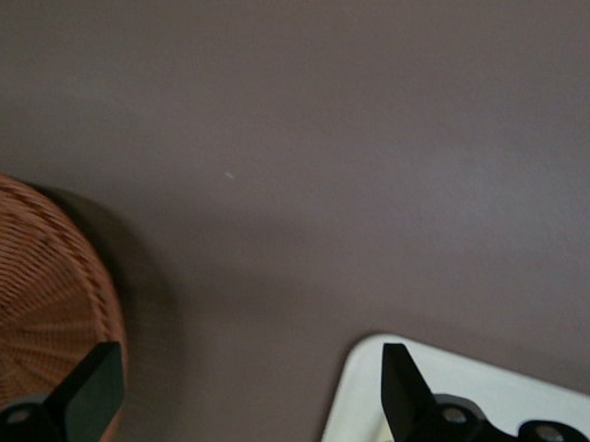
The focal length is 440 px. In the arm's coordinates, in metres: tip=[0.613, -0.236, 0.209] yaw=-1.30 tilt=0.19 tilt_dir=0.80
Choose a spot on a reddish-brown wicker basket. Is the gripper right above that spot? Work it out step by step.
Reddish-brown wicker basket: pixel (17, 295)
Going straight down, the gripper lands at: (296, 268)
Error right in the image ≈ -0.238 m
Error up in the image ≈ -0.021 m
Image right, in the arm's axes = (cos(yaw), sin(yaw)) = (cos(-1.30), sin(-1.30)) = (0.267, -0.964)
Image up, in the arm's axes = (-sin(yaw), cos(yaw)) = (0.964, 0.267)
Move = error right × image right + error up × image up = -0.238 × (0.267, -0.964) + (-0.021) × (0.964, 0.267) = (-0.084, 0.224) m
New position = tip + move = (0.613, -0.236) + (-0.084, 0.224) = (0.529, -0.012) m
Distance to move = √((-0.084)² + 0.224²) = 0.239 m
Lined up (within 0.02 m)? 0.239 ≥ 0.02, so no
